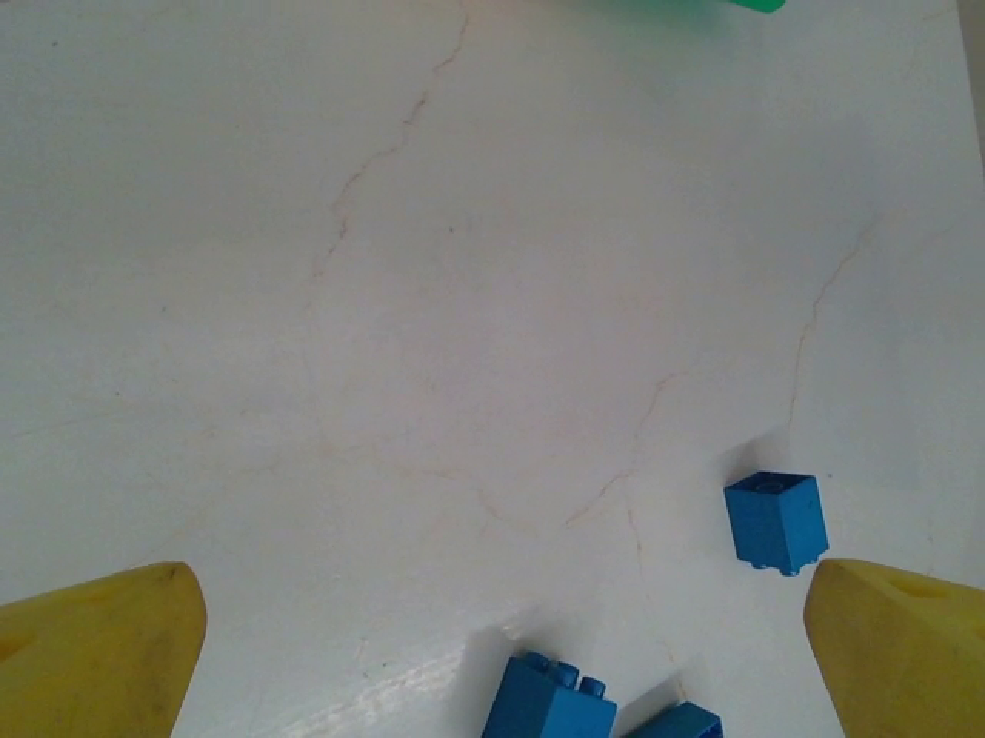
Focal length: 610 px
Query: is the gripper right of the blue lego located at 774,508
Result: No.
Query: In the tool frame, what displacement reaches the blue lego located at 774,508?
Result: 13.1 cm to the right; 11.2 cm down; 16.1 cm forward.
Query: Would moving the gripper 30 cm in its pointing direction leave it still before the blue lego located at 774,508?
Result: No.
